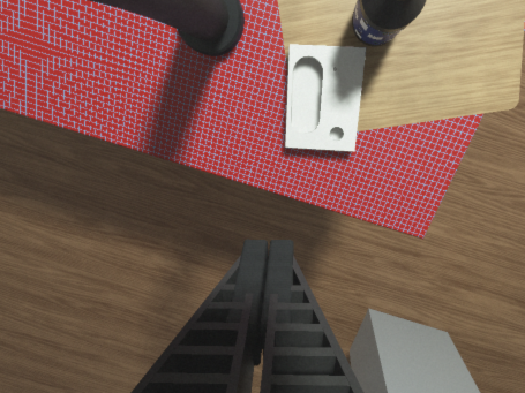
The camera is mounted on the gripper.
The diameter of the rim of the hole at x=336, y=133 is 0.8 inches.
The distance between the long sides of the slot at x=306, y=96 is 1.6 inches.
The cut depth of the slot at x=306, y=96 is 0.7 inches.
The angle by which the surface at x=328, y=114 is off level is 0 deg.
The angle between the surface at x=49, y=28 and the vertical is 90 deg.
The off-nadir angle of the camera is 20 deg.
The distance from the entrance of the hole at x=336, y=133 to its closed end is 0.7 inches.
